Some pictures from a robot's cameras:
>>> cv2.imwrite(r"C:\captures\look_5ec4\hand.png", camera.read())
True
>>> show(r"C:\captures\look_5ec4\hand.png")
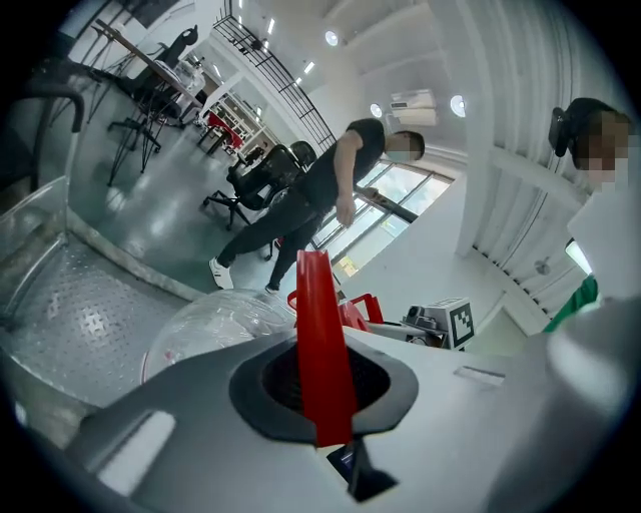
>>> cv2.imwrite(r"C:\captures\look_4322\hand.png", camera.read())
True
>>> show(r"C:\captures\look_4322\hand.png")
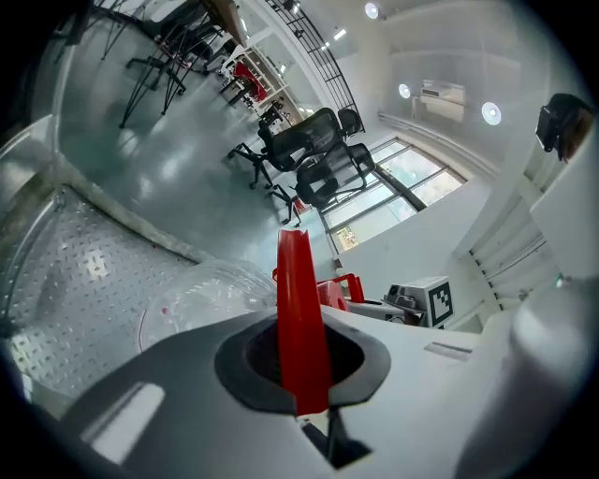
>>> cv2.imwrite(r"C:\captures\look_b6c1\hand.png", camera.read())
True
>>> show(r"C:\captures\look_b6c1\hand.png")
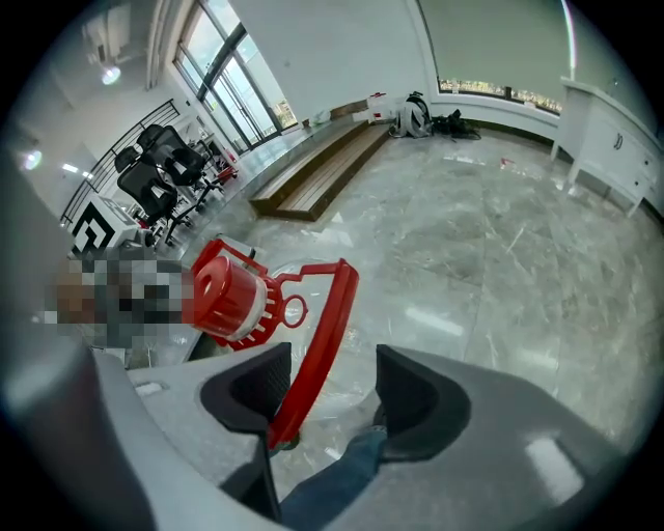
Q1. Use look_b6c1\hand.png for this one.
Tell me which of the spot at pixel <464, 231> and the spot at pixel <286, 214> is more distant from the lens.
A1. the spot at pixel <286, 214>

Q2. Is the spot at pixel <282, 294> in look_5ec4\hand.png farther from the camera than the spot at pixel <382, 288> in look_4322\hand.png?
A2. no

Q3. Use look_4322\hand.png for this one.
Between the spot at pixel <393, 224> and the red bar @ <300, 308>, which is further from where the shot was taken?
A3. the spot at pixel <393, 224>

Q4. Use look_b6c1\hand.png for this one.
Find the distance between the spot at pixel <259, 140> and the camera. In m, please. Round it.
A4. ~3.5 metres

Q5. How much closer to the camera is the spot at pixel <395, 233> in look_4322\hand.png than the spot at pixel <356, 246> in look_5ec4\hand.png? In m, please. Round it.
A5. 1.4 metres

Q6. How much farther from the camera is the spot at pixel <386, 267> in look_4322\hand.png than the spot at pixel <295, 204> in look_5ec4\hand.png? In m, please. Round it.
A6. 1.8 metres

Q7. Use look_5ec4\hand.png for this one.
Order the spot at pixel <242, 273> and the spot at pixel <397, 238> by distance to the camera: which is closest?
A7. the spot at pixel <242, 273>

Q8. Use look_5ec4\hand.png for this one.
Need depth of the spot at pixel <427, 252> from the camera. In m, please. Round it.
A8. ~2.7 metres

